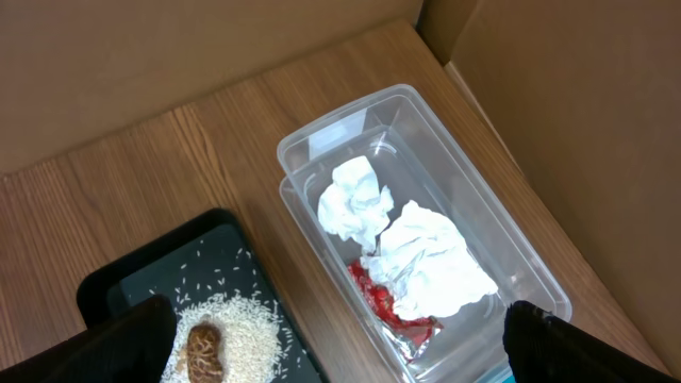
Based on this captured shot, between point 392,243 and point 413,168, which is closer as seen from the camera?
point 392,243

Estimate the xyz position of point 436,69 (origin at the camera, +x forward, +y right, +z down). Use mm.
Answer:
(563, 153, -201)

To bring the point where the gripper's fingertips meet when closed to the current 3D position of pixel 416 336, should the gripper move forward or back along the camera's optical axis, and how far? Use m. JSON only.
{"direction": "forward", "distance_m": 0.303}

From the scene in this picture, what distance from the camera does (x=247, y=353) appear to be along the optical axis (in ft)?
1.298

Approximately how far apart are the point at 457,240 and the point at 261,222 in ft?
0.849

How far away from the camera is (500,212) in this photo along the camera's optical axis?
0.383 m

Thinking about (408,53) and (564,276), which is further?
(408,53)

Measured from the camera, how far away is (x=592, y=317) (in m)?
0.462

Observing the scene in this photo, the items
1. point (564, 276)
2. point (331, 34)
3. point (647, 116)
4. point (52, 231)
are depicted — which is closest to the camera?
point (647, 116)

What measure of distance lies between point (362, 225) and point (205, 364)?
236 millimetres

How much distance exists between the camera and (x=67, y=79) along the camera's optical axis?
360mm

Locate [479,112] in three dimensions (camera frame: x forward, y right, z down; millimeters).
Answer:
(558, 221, -131)

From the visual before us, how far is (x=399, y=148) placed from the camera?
1.637ft

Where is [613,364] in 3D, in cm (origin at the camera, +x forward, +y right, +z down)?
(6.1, 4.9, 3.1)

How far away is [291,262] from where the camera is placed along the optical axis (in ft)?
1.435

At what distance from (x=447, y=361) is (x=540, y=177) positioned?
0.296m

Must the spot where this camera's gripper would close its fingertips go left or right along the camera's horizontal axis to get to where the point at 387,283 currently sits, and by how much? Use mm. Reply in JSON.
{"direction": "right", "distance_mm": 55}

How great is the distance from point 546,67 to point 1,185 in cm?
68.9

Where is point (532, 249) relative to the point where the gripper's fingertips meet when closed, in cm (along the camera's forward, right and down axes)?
(27.7, 20.6, 2.8)

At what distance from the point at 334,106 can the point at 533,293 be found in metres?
0.357

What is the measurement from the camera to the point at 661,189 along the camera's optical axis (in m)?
0.364

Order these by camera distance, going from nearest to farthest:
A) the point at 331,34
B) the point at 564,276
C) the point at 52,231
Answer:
the point at 52,231, the point at 564,276, the point at 331,34

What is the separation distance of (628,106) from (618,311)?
0.287m

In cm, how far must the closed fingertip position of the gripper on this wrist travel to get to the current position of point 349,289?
33.9

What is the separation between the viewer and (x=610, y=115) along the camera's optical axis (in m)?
0.378

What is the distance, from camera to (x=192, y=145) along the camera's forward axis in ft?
1.542

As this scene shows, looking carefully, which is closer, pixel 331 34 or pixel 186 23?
pixel 186 23
